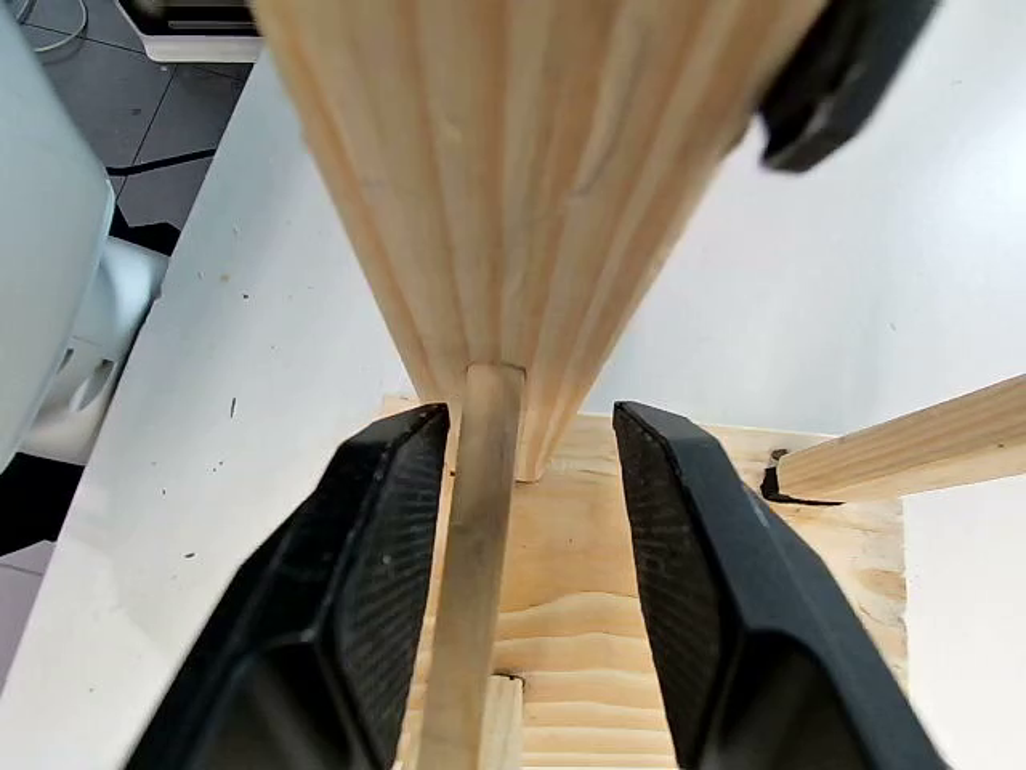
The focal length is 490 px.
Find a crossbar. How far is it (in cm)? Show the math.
Pixel: (483, 547)
Endpoints: (443, 564), (502, 571)
Apparent size = √((502 - 443)² + (571 - 564)²) = 59 px
Actual size ≈ 1.1 cm
Depth = focal length × actual size / apparent size = 490 × 1.1 / 59 = 9.1 cm
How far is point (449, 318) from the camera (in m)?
0.088
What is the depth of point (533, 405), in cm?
11.5
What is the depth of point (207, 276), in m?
0.234
